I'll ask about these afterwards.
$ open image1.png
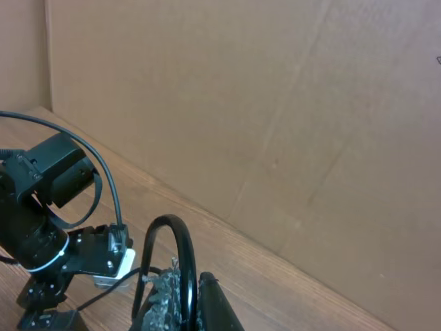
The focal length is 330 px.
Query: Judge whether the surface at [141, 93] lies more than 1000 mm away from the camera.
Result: nope
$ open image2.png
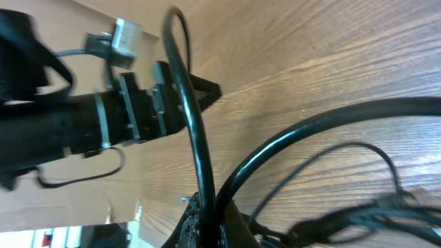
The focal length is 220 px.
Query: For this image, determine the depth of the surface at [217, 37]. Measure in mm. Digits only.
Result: 606
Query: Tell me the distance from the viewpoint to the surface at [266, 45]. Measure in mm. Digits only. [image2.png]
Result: 458
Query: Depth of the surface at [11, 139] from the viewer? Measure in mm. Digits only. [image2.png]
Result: 172
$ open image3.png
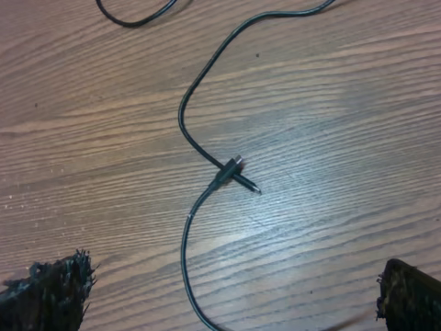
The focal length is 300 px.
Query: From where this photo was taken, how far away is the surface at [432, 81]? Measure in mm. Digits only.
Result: 265
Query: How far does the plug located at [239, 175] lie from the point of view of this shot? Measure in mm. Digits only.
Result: 281
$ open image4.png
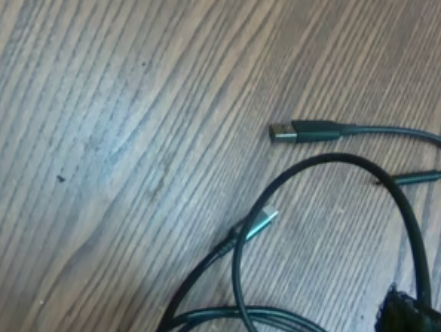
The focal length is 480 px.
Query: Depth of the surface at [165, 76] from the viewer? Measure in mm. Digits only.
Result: 285
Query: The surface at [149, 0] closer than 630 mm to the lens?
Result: yep
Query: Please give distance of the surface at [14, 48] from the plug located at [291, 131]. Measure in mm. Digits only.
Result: 172
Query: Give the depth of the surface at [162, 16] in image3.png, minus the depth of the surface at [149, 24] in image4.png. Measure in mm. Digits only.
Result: 63
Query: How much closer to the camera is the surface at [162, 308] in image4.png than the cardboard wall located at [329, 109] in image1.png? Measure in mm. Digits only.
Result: 325
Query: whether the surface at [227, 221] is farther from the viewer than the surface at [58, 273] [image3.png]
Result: yep
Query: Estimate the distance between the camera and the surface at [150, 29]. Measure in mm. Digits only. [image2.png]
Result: 903
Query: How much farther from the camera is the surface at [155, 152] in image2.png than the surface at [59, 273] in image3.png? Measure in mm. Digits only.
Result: 741
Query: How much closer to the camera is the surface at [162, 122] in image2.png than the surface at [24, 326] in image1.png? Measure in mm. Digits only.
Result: 136
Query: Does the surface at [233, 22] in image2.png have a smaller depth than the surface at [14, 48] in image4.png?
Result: nope
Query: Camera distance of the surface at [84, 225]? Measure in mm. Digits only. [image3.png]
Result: 308
